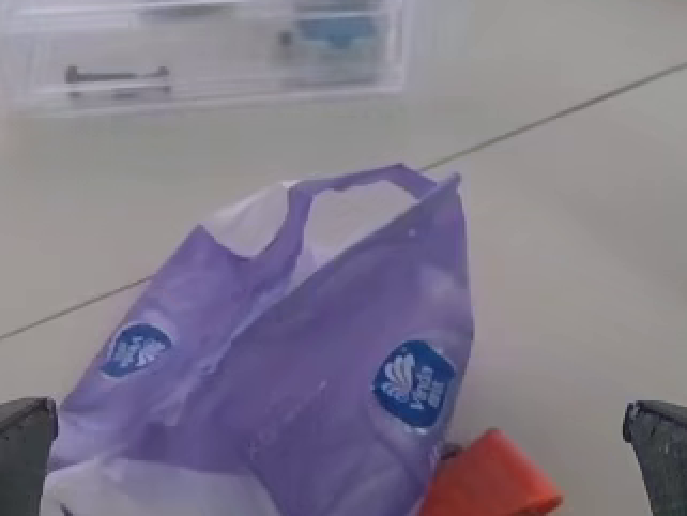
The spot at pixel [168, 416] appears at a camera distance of 7.6 in.
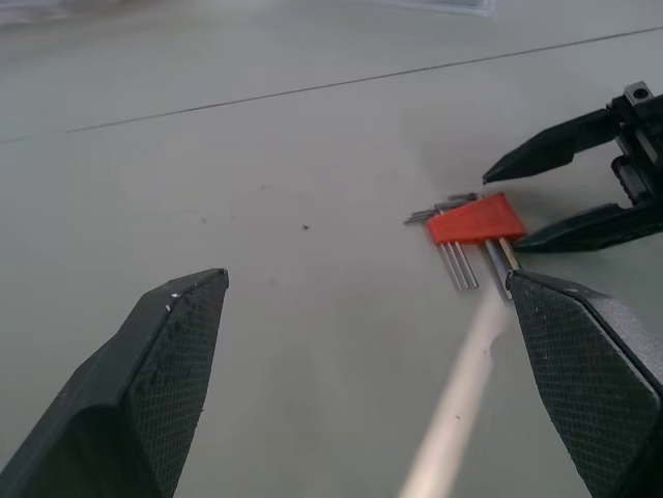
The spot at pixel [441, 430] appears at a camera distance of 6.4 in.
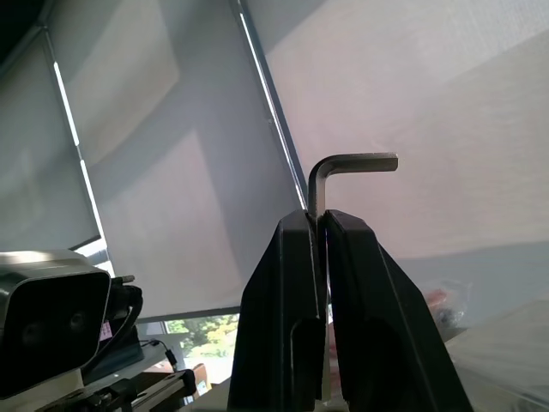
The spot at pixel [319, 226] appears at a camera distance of 3.6 in.
